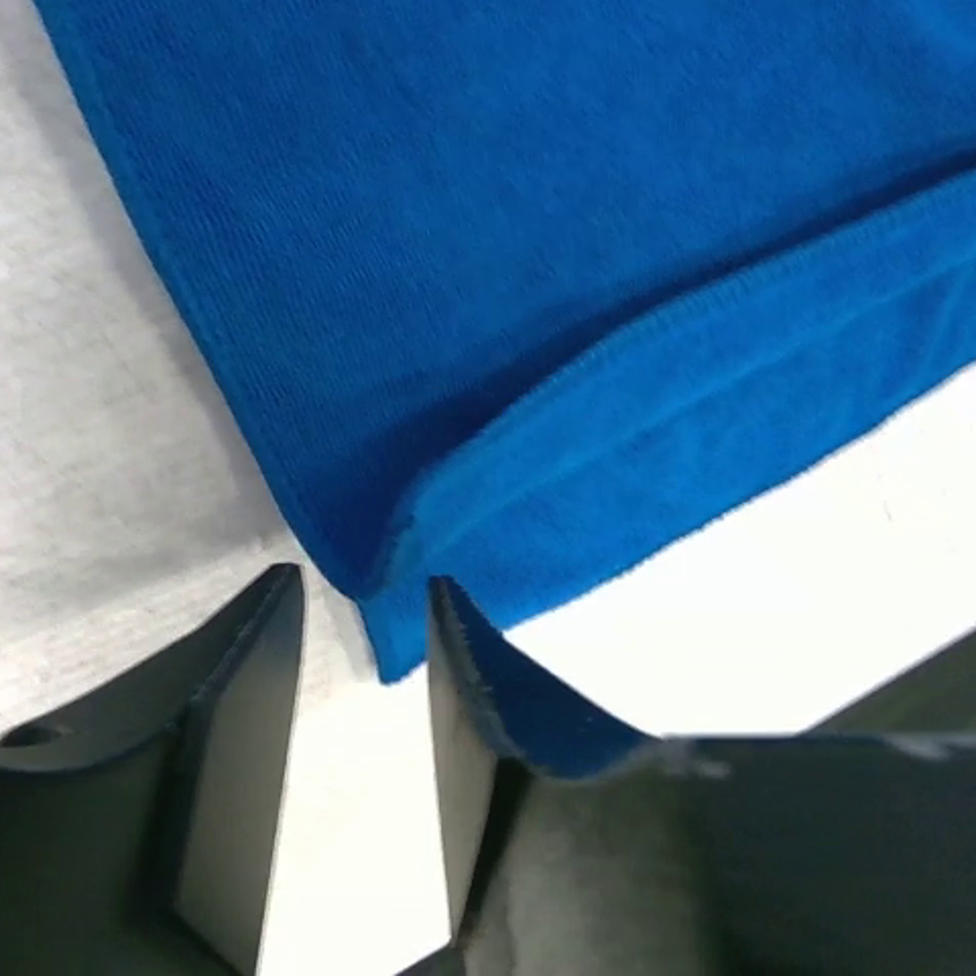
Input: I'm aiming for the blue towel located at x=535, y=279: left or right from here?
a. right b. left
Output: a
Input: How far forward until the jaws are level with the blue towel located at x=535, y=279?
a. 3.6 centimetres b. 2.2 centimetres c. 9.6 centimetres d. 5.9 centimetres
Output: d
